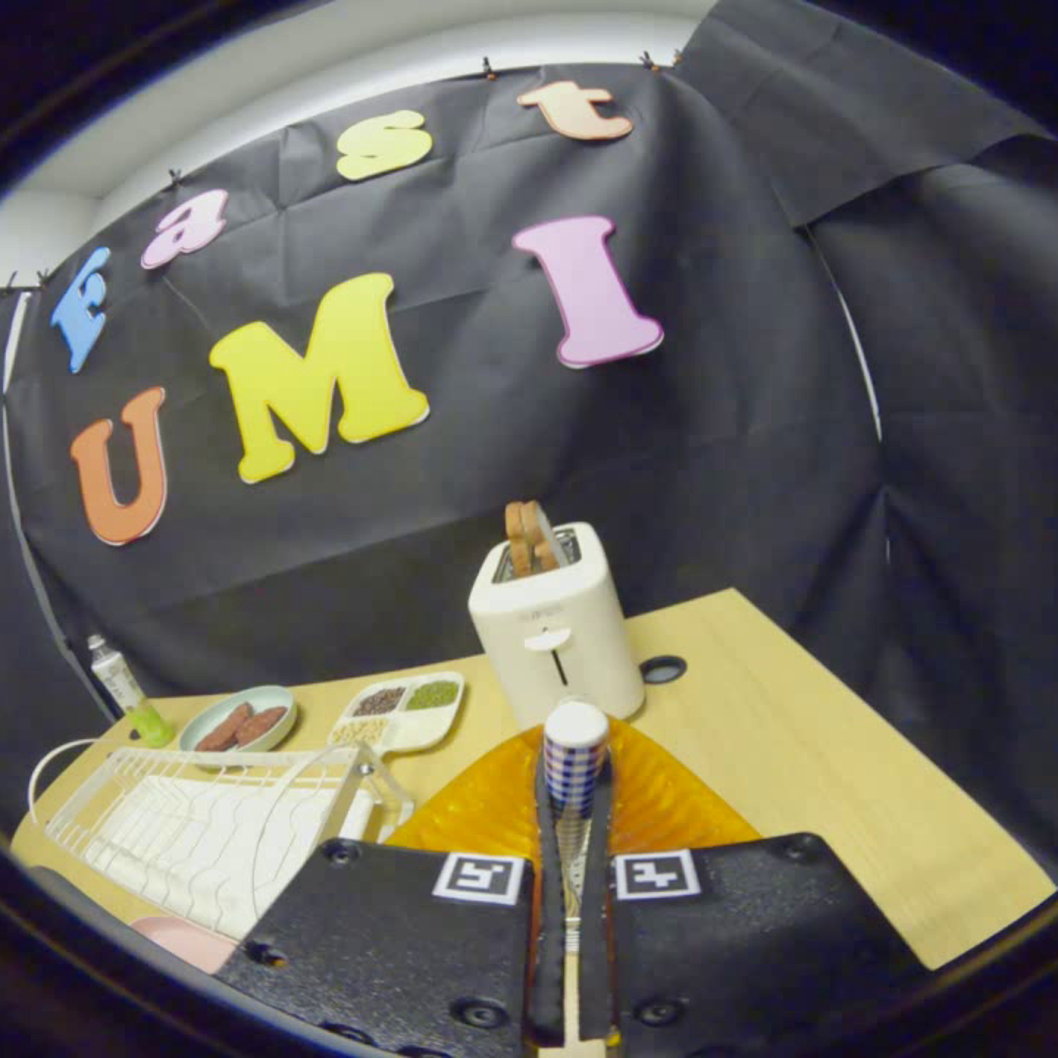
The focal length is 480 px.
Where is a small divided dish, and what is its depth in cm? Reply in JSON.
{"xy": [400, 714], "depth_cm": 48.2}
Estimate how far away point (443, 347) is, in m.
0.622
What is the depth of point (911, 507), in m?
0.663
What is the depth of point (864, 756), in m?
0.260
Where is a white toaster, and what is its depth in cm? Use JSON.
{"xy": [550, 619], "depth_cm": 35.4}
